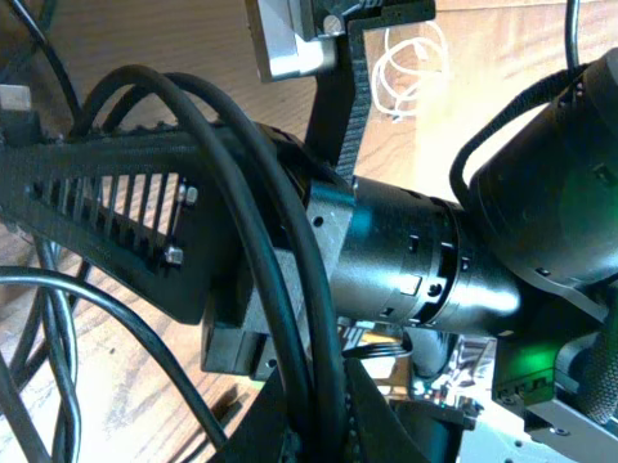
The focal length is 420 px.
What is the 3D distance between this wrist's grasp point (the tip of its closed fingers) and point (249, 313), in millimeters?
27

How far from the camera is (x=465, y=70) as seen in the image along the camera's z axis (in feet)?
2.31

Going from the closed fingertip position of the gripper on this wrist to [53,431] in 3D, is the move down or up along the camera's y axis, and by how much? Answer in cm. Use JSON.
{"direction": "down", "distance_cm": 5.4}

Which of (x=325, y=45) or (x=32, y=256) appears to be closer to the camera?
(x=325, y=45)

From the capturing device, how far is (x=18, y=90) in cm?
14.0

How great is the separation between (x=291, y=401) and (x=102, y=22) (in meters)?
0.18

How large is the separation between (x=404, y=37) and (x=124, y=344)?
1.773ft

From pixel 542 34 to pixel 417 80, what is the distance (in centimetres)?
22.2

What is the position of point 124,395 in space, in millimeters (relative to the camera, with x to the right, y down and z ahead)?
(-96, 86, 219)

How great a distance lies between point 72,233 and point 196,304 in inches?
1.68

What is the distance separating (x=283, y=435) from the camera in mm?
62

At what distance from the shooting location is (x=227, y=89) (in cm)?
26.4

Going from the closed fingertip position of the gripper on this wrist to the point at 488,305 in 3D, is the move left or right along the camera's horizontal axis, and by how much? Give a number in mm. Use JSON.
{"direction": "right", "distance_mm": 61}

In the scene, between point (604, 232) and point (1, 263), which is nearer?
point (604, 232)

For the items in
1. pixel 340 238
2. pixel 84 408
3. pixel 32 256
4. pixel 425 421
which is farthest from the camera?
pixel 425 421

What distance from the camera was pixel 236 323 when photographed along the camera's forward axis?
0.11 m

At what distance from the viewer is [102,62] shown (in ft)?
0.60

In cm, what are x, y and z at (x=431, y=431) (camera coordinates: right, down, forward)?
(10.1, 16.5, 33.9)

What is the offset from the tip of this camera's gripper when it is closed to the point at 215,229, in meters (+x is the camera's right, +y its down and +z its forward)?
(-0.029, -0.034, 0.026)

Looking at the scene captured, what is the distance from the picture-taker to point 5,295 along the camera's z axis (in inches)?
6.27

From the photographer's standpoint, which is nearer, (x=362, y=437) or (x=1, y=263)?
(x=362, y=437)

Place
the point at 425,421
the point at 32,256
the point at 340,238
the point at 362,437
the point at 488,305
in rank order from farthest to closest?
the point at 425,421 → the point at 32,256 → the point at 488,305 → the point at 340,238 → the point at 362,437

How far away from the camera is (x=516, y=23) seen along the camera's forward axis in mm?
644

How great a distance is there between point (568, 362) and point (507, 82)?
66.6 cm

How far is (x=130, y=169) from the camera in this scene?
12.1cm

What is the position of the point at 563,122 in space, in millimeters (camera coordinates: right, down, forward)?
(70, -30, 112)

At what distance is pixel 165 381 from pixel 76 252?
0.470ft
